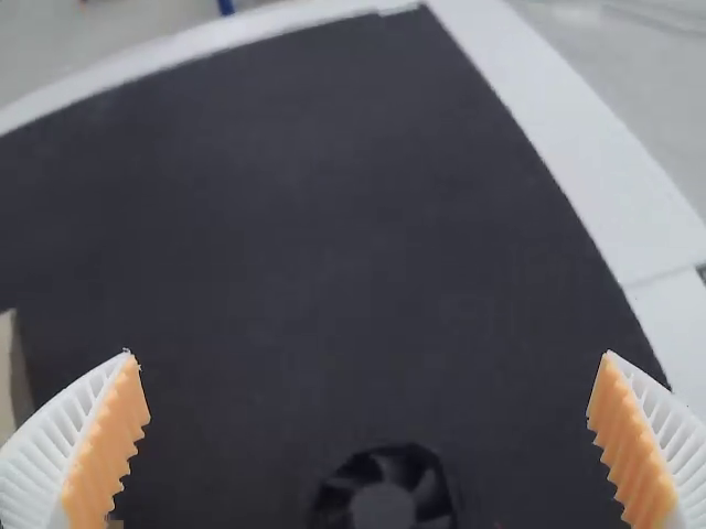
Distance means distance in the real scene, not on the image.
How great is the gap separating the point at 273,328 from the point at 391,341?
0.337ft

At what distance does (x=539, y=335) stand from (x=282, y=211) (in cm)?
29.0

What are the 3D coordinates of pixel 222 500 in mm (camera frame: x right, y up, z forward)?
(-102, -164, 410)

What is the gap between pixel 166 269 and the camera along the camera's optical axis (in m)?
0.585

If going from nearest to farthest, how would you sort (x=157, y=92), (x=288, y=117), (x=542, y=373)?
(x=542, y=373), (x=288, y=117), (x=157, y=92)

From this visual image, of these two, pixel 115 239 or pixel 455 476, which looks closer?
pixel 455 476

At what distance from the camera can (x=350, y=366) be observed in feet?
1.549

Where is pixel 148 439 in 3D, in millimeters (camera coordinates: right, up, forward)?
(-174, -132, 454)

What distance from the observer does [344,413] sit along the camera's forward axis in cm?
44.4

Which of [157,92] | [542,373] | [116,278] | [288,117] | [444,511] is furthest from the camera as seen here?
[157,92]

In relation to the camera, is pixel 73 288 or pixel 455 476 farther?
pixel 73 288

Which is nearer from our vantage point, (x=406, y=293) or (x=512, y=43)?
(x=406, y=293)

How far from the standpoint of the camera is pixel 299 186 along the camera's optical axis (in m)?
0.633

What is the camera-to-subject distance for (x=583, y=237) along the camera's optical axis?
51.7cm

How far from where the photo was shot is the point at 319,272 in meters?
0.545

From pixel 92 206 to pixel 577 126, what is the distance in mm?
597

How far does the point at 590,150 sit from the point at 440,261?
240mm

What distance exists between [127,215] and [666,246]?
586mm

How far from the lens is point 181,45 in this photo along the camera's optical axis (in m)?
0.993

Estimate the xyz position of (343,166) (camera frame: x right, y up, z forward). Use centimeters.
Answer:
(-1.9, 11.8, 64.3)

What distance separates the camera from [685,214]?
0.536 meters

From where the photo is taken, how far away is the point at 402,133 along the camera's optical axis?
0.665 metres

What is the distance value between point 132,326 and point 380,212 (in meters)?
0.263
